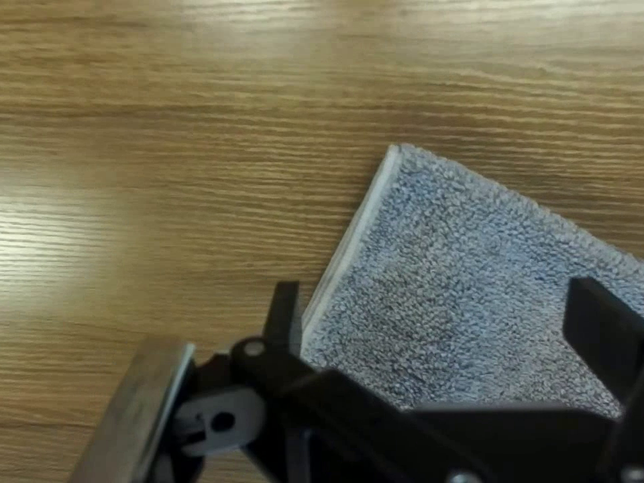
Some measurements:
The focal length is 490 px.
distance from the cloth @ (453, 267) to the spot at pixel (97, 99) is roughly 208 millimetres
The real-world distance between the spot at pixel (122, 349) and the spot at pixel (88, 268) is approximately 52 millimetres.
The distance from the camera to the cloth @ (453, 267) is 249 millimetres.
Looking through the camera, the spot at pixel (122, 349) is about 304 millimetres away.
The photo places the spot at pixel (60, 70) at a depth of 271 millimetres.
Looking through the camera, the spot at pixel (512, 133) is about 238 millimetres away.
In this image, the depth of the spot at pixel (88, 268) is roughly 297 millimetres.
